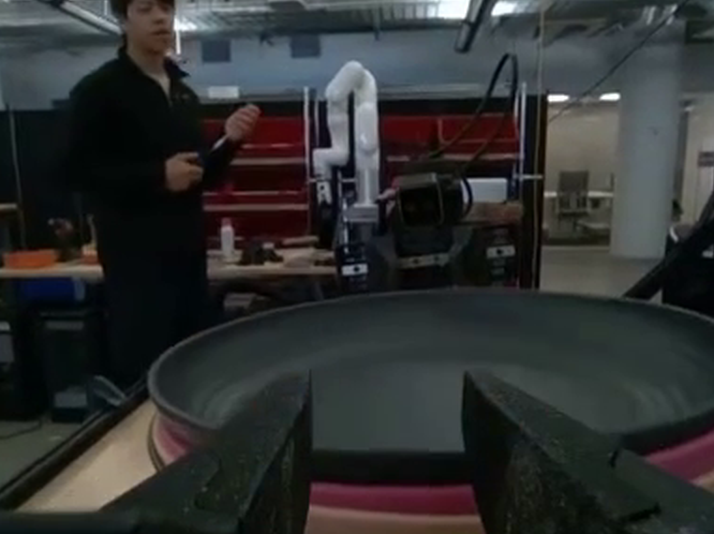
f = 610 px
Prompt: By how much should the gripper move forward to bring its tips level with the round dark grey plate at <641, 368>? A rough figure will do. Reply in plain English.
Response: The round dark grey plate at <641, 368>: 11 cm.

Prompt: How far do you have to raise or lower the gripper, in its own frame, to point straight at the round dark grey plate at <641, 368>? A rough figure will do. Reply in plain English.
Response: The gripper should go 5 cm down.

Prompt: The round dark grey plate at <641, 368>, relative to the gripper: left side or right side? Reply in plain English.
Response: From what I can see, right.

